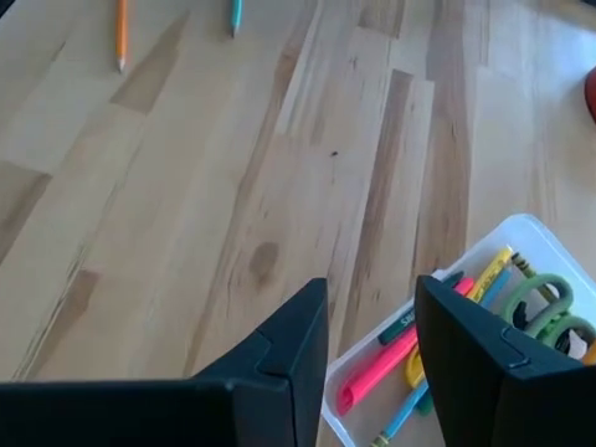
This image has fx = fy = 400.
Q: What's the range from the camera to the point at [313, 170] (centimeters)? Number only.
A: 32.2
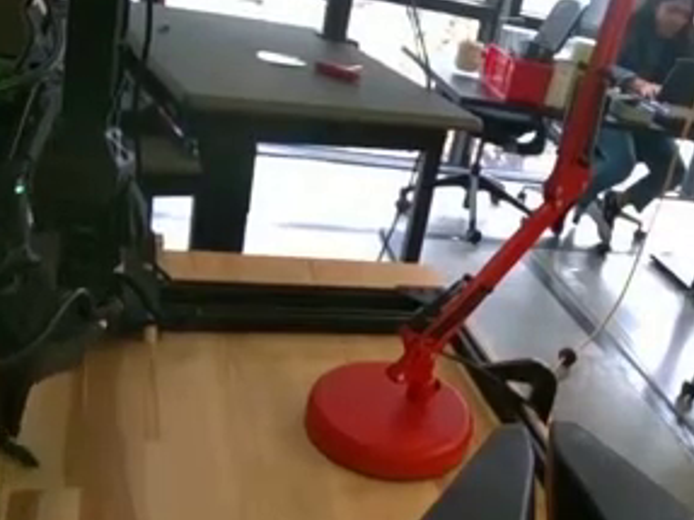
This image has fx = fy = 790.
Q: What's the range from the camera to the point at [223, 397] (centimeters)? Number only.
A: 69.6
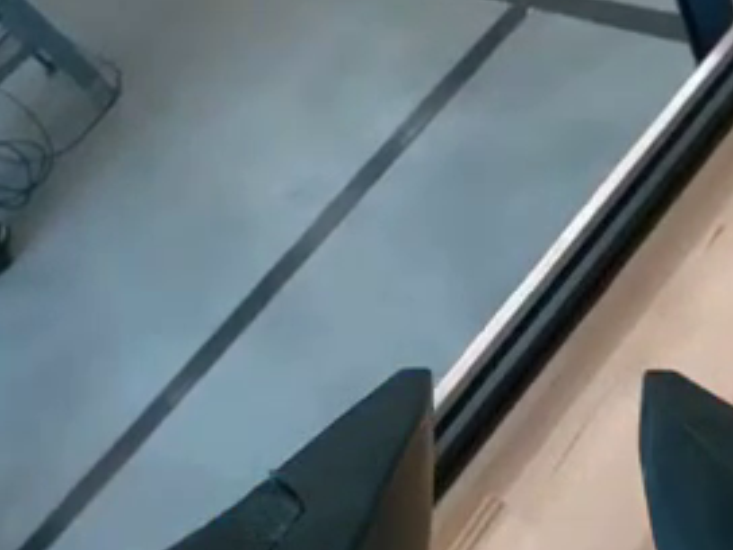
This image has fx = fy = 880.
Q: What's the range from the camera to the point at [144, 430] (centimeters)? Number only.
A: 195.8
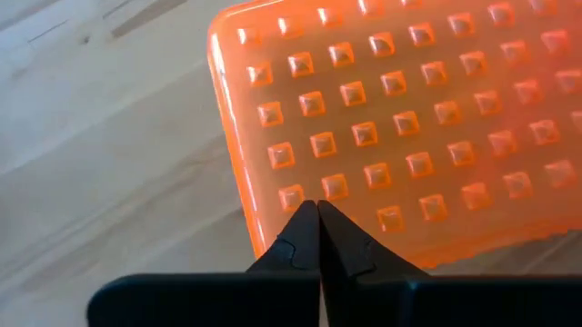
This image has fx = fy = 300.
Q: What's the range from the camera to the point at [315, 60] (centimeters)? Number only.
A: 12.3
